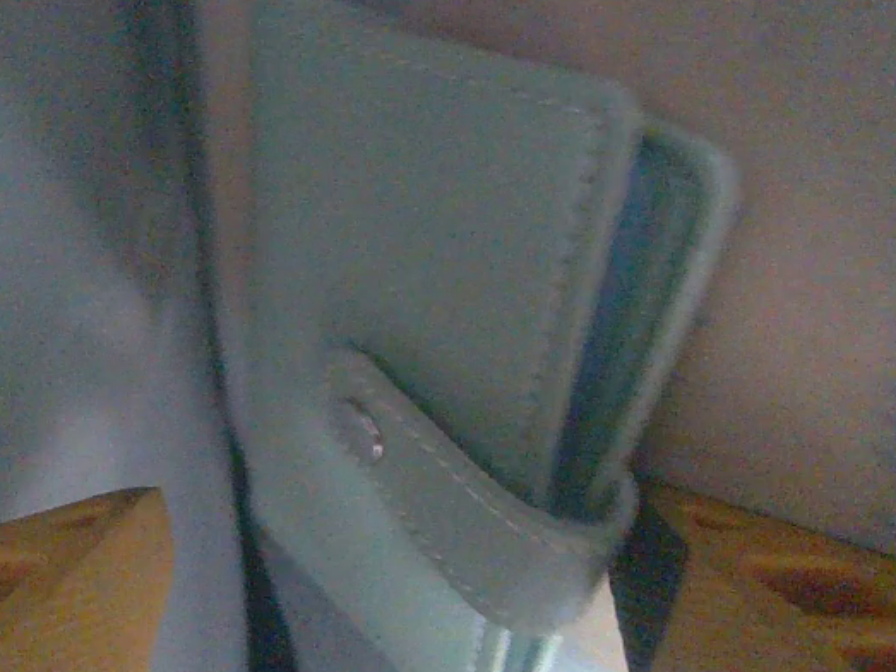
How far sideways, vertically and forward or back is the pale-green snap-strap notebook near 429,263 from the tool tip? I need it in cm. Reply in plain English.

To bring the fingertips to the pale-green snap-strap notebook near 429,263, the gripper must move 0.4 cm to the right, 3.7 cm up and 0.5 cm forward.

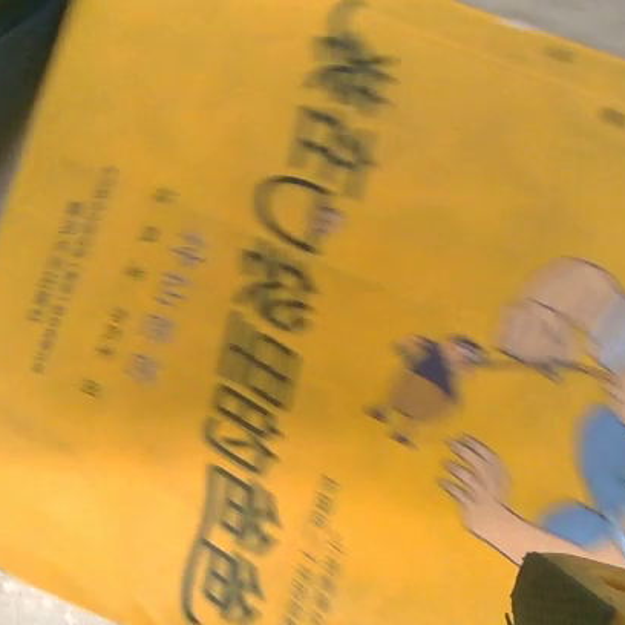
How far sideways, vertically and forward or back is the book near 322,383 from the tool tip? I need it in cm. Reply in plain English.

To bring the fingertips to the book near 322,383, the gripper must move 1.8 cm to the right, 1.4 cm up and 3.9 cm forward.

